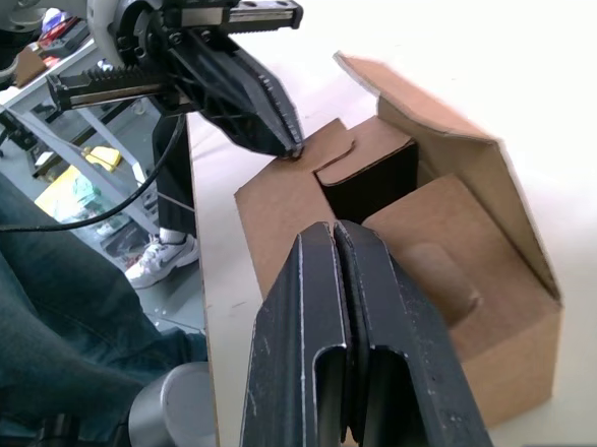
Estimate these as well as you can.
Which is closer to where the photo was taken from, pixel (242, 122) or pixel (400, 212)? Pixel (400, 212).
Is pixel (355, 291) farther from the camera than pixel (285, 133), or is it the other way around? Pixel (285, 133).
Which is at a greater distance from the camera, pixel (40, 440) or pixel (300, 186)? Pixel (40, 440).
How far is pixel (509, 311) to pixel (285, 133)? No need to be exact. Approx. 10 cm.
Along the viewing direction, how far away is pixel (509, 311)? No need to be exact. Approx. 9 cm.
